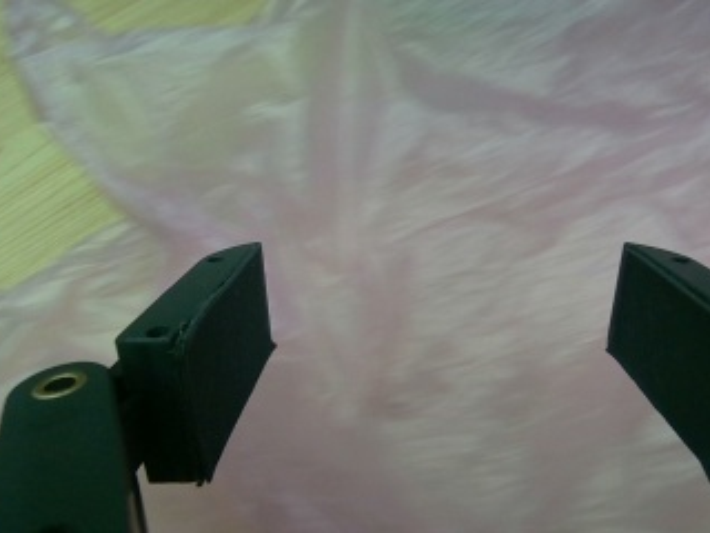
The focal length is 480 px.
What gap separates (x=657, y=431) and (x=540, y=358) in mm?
34

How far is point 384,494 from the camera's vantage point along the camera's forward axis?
0.397 ft

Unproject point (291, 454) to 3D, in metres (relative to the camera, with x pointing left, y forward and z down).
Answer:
(0.017, 0.130, 0.050)

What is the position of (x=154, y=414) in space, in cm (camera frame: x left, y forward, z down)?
(2.9, 7.2, 2.1)

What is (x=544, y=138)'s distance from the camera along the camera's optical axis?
0.18 metres

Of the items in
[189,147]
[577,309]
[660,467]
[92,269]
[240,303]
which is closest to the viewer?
[240,303]

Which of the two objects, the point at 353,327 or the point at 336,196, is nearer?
the point at 353,327

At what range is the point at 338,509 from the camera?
0.397 feet

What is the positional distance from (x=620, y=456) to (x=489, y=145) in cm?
11.5

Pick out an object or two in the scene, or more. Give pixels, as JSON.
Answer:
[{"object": "pink film", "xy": [464, 167]}]

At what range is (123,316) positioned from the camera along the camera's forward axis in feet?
0.53

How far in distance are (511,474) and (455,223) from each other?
81mm

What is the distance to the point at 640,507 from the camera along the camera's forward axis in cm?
10.9

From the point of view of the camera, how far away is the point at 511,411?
12.6 centimetres

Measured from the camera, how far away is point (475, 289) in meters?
0.15

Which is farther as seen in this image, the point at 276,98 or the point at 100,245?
the point at 276,98

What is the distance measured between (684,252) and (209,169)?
17.2 centimetres

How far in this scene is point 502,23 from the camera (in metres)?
0.22
